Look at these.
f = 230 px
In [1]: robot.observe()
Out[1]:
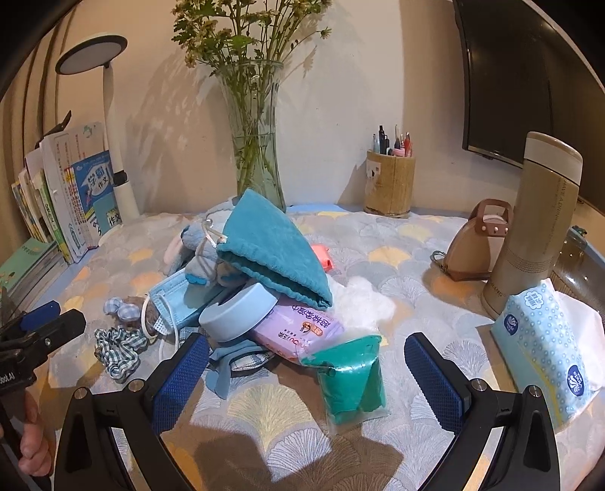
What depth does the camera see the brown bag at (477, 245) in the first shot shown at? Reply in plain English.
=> Relative to the camera, the brown bag at (477, 245) in the first shot shown sits at a depth of 220 mm.
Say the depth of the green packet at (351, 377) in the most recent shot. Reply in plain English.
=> The green packet at (351, 377) in the most recent shot is at a depth of 118 mm.
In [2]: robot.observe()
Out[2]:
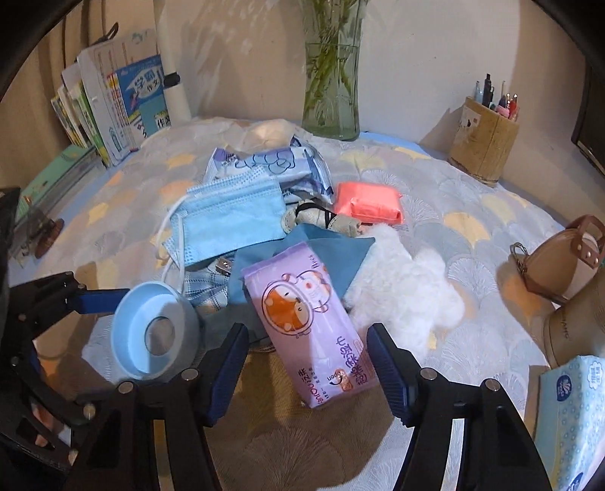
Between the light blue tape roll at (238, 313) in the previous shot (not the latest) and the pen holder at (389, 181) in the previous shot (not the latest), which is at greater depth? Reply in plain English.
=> Between the light blue tape roll at (238, 313) in the previous shot (not the latest) and the pen holder at (389, 181) in the previous shot (not the latest), the object deeper in the scene is the pen holder.
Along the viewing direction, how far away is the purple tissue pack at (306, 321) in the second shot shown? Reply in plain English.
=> The purple tissue pack at (306, 321) in the second shot shown appears at a camera distance of 109 mm.
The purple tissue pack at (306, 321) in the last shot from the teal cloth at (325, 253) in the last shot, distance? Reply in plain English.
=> The teal cloth at (325, 253) in the last shot lies at a distance from the purple tissue pack at (306, 321) in the last shot of about 42 mm.
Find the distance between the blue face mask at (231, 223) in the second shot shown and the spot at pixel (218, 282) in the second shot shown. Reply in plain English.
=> The real-world distance between the blue face mask at (231, 223) in the second shot shown and the spot at pixel (218, 282) in the second shot shown is approximately 44 mm.
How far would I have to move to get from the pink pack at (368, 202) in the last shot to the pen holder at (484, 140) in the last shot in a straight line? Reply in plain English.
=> Measured point to point, the pink pack at (368, 202) in the last shot and the pen holder at (484, 140) in the last shot are 225 mm apart.
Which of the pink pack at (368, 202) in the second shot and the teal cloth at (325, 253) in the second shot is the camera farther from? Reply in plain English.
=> When the pink pack at (368, 202) in the second shot and the teal cloth at (325, 253) in the second shot are compared by camera distance, the farther is the pink pack.
